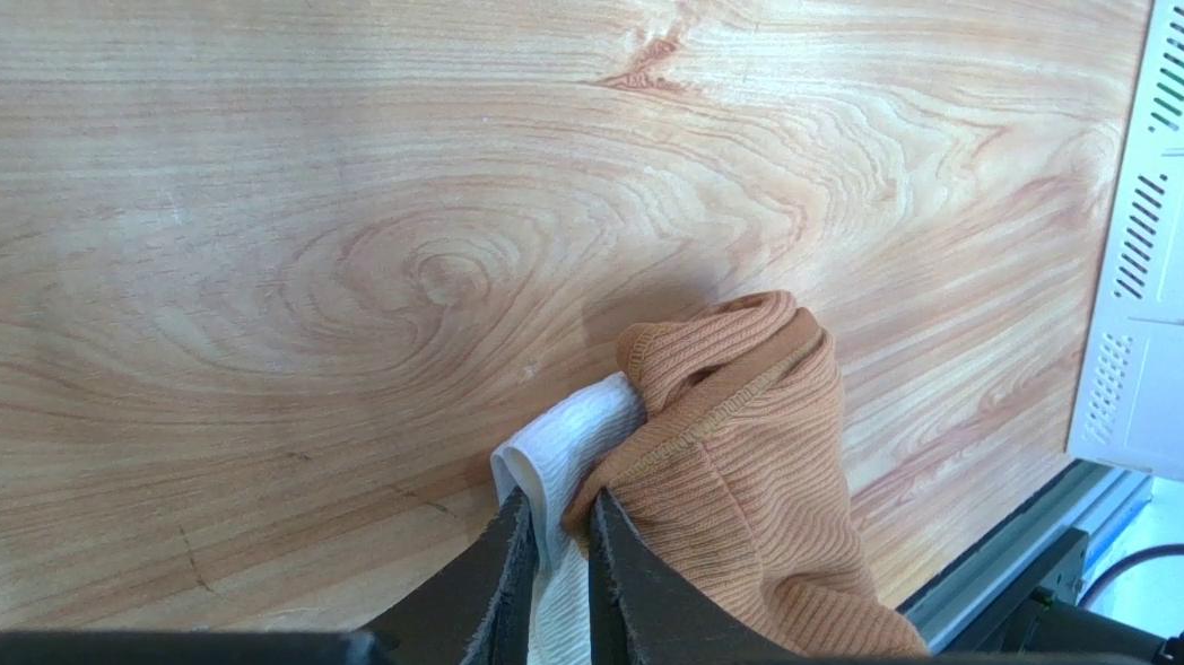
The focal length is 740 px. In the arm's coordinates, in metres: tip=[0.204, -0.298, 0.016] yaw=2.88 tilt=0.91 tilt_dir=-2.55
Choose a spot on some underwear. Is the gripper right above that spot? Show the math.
Underwear: pixel (748, 457)
Going straight down, the gripper lands at: (528, 493)
Offset right in the image ≈ 0.027 m
Offset up in the image ≈ 0.011 m
Image right, in the arm's axes = (cos(yaw), sin(yaw)) = (cos(2.88), sin(2.88)) = (-0.966, 0.259)
Image up, in the arm's axes = (-sin(yaw), cos(yaw)) = (-0.259, -0.966)
Move = offset right · image right + offset up · image up = 0.027 · (-0.966, 0.259) + 0.011 · (-0.259, -0.966) = (-0.029, -0.004) m
Goal = tip + move = (0.204, -0.298) + (-0.029, -0.004) = (0.175, -0.302) m
Distance to move = √((-0.029)² + (-0.004)²) = 0.029 m
Lined up (within 0.02 m)? 0.029 ≥ 0.02, so no
